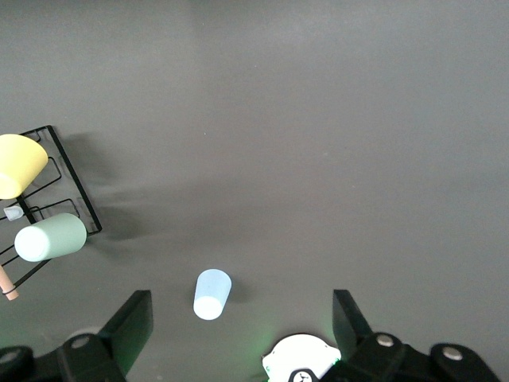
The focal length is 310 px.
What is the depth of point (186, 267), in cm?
66.9
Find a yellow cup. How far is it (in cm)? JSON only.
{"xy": [24, 158], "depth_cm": 46.5}
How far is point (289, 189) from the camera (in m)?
0.60
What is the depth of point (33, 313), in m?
0.72
